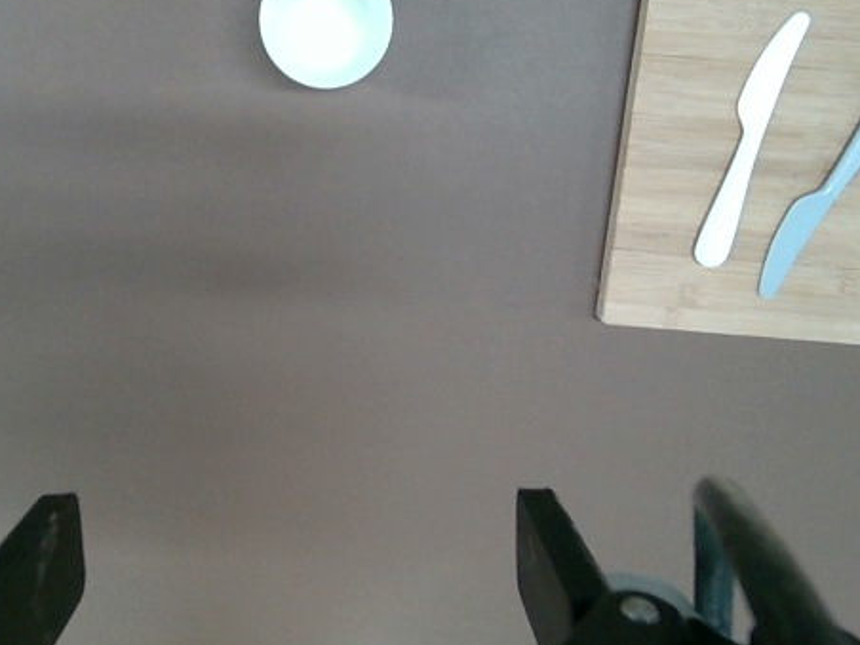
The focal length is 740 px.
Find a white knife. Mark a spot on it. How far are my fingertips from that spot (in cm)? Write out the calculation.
Where the fingertips would meet: pixel (298, 501), depth: about 16.4 cm
White knife: pixel (763, 86), depth: about 47.7 cm
Ahead = object depth - fingertip depth = 47.7 - 16.4 = 31.3 cm
Right of the fingertips: about 28.3 cm
Down from the fingertips: about -15.6 cm
Distance = sqrt(ahead^2 + right^2 + down^2) = sqrt(31.3^2 + 28.3^2 + (-15.6)^2) = 45.0 cm
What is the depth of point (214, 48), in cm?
50.5
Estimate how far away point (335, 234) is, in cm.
52.7
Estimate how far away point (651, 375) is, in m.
0.538
